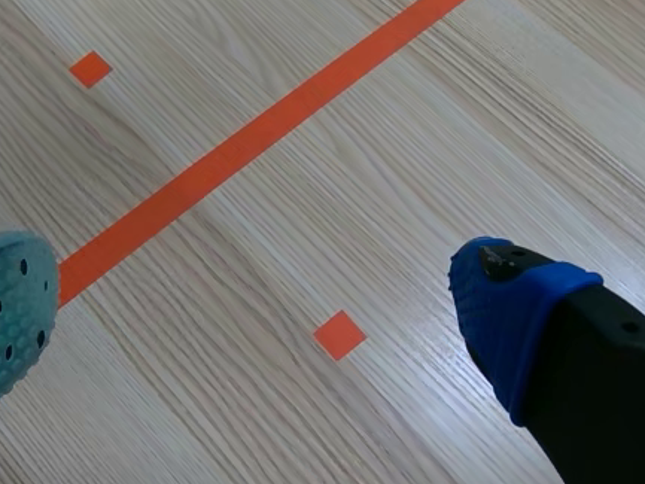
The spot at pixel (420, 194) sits 330 millimeters from the camera.
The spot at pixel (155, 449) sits 272 millimeters from the camera.
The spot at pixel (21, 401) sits 276 millimeters from the camera.
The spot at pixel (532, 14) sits 384 millimeters from the camera.
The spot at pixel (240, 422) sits 279 millimeters from the camera.
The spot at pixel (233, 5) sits 373 millimeters from the camera.
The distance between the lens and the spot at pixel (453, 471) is 277 millimeters.
